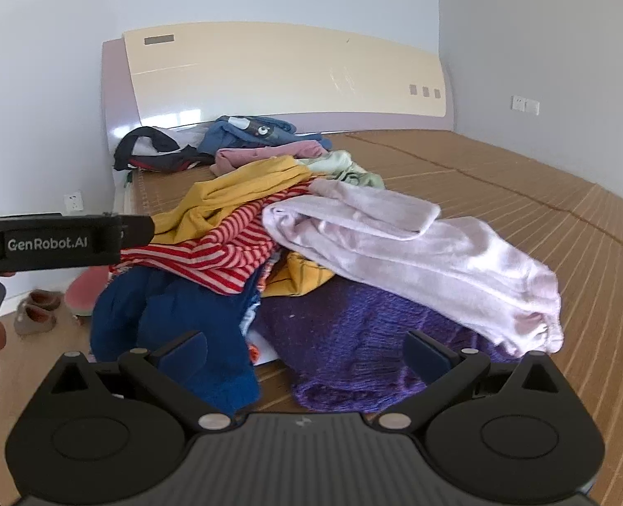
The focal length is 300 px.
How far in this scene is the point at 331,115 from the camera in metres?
1.133

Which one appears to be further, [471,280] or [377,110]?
[377,110]

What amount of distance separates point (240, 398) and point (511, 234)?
473mm

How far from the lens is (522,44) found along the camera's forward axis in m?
1.022

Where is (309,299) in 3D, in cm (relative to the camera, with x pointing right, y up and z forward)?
(-0.2, -3.4, 22.1)

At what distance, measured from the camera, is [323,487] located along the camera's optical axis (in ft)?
0.126

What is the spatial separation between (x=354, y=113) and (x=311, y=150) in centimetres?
60.9

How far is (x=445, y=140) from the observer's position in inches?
46.34

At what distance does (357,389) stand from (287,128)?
2.835 feet

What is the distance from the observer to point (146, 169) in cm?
78.0

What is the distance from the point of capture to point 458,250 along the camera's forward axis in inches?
8.64

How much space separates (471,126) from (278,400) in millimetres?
1811

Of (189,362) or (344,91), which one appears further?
(344,91)

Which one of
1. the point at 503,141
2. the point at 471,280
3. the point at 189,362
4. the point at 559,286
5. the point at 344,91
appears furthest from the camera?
the point at 503,141

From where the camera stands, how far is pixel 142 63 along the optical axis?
28.70 inches

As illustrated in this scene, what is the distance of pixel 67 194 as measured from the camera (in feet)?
2.729

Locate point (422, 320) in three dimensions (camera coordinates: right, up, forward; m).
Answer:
(0.072, -0.044, 0.187)

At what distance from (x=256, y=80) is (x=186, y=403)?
1109 millimetres

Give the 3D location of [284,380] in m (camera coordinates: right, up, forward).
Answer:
(-0.019, -0.093, 0.210)

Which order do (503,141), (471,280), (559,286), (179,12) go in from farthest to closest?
(503,141) > (179,12) > (559,286) > (471,280)

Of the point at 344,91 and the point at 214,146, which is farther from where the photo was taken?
the point at 344,91

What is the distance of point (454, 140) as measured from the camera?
3.919ft

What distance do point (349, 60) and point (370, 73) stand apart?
115 mm
